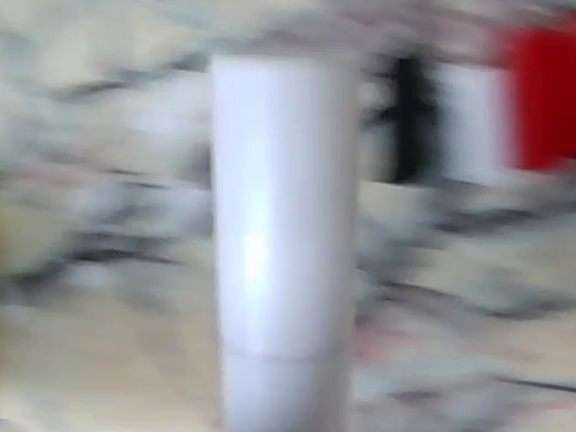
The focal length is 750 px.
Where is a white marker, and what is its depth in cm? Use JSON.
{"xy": [286, 113], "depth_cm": 6.9}
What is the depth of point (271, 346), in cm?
7.2
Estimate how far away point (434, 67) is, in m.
0.224
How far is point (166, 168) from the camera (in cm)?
27.0
